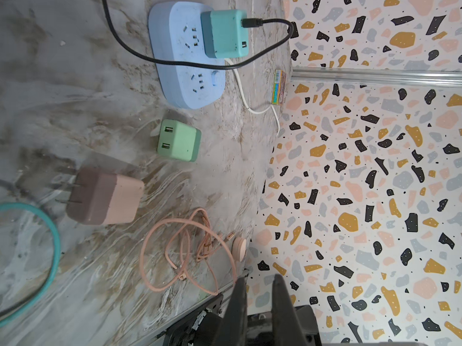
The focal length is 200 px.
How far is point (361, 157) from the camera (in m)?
0.710
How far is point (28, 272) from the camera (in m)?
0.147
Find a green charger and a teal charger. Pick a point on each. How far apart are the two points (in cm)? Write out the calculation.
Green charger: pixel (179, 139), depth ≈ 23.2 cm
Teal charger: pixel (225, 36), depth ≈ 21.8 cm
Gap across the image ≈ 11.6 cm
Depth gap = 23.2 − 21.8 = 1.4 cm
Total distance = √(gap across the image² + depth gap²) = √(11.6² + 1.4²) = 11.7 cm
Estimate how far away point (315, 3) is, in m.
0.557
